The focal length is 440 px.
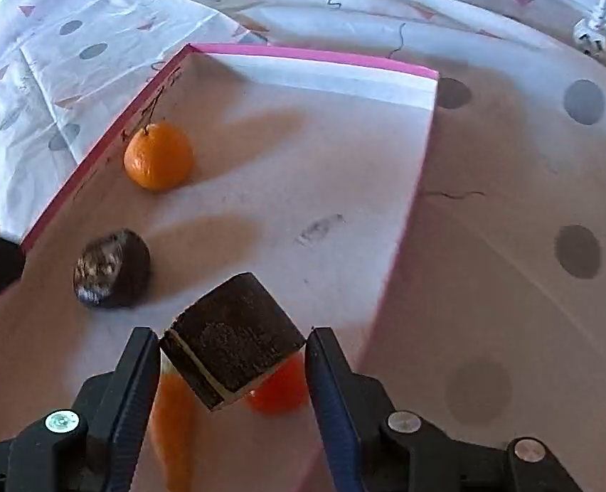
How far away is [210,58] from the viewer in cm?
30.0

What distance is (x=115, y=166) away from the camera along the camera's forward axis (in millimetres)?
264

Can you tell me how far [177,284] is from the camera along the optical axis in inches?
8.67

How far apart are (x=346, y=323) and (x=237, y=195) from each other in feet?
0.321

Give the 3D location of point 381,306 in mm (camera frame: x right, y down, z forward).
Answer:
(37, 28, 202)

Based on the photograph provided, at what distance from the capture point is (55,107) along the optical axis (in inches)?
13.10

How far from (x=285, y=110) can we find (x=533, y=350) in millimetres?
208

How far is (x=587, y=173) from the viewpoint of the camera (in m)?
0.228

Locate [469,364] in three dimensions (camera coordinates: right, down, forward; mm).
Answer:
(77, 53, 184)

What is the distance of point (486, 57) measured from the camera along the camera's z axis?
0.909 feet

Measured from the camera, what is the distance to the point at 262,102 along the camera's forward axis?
287 mm

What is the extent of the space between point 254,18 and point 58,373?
329mm

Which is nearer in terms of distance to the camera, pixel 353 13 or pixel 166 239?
pixel 166 239

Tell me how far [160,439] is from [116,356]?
0.188 ft

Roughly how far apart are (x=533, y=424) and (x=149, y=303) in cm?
19.7

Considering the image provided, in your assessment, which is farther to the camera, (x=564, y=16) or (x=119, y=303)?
(x=564, y=16)

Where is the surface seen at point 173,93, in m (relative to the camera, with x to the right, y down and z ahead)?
(-0.092, -0.112, 0.296)

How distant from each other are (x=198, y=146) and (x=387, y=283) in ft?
0.495

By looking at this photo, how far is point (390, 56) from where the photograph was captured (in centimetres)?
30.4

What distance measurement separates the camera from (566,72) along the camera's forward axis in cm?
24.8

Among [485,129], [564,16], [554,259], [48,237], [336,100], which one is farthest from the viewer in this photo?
[564,16]

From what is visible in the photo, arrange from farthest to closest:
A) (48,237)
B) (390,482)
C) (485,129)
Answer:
(485,129), (48,237), (390,482)

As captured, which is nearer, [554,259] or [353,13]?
[554,259]
